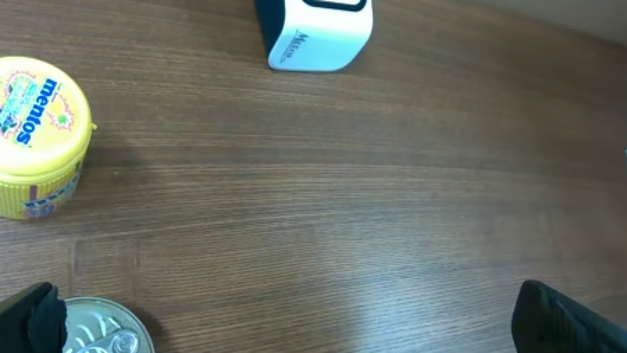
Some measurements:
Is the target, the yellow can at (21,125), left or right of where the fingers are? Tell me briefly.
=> Left, that's it.
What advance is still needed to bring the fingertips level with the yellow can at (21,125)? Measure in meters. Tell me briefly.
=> 0.101m forward.
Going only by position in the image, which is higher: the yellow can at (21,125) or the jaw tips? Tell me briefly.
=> In the image, the yellow can at (21,125) appears higher than the jaw tips.
